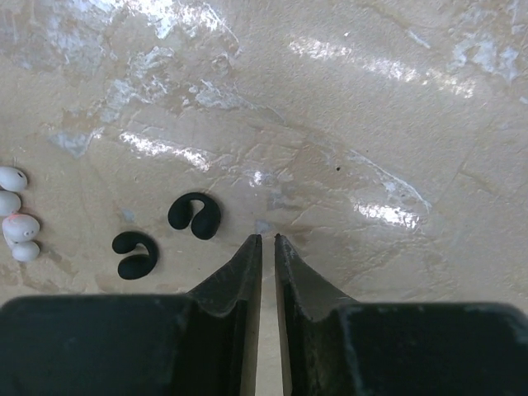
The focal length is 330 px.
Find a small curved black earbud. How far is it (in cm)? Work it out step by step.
Pixel: (136, 266)
Opposite edges: (131, 231), (141, 276)
Apparent size = sqrt((141 - 131)^2 + (276 - 231)^2) = 46 px
Physical size: about 2.6 cm
Distance from the camera = focal length * physical size / apparent size = 330 * 2.6 / 46 = 18.7 cm
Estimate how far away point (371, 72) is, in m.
0.143
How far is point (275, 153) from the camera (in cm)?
15.9
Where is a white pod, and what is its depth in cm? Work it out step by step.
Pixel: (10, 201)
Opposite edges: (10, 192), (10, 214)
Apparent size = 214 - 192 = 22 px
Physical size: about 1.2 cm
Distance from the camera = focal length * physical size / apparent size = 330 * 1.2 / 22 = 18.0 cm
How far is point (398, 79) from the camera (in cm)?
14.2
